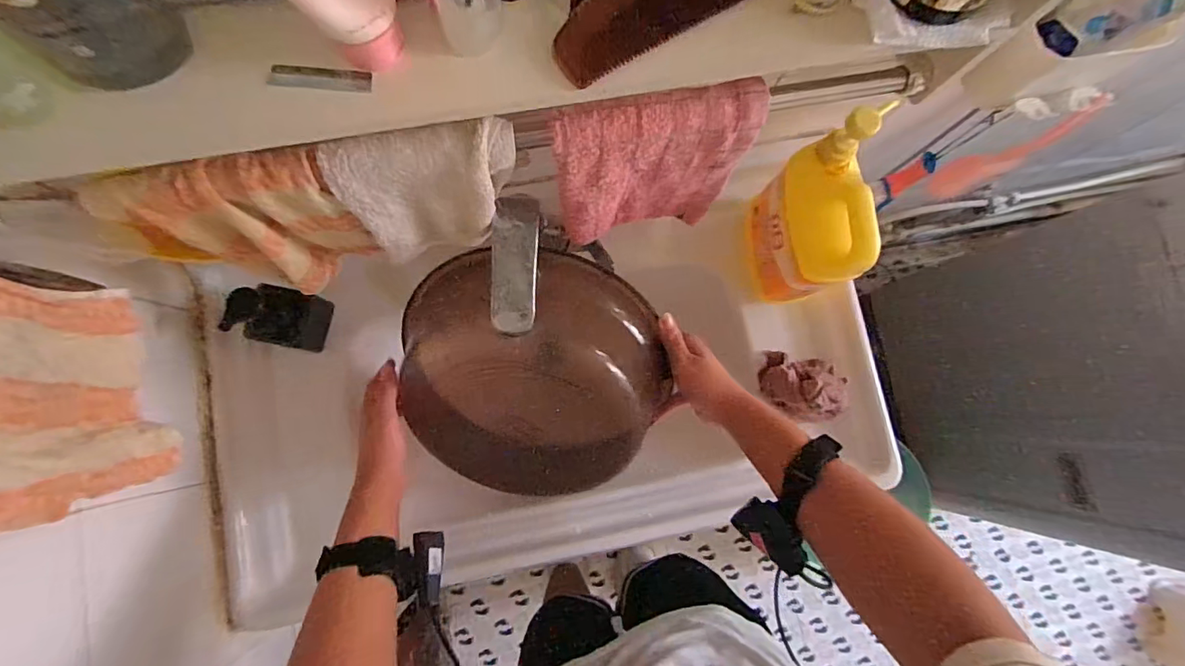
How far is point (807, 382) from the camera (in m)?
0.641
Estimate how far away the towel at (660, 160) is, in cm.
47.9
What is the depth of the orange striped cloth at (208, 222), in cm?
43.6
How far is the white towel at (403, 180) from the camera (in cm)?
43.1
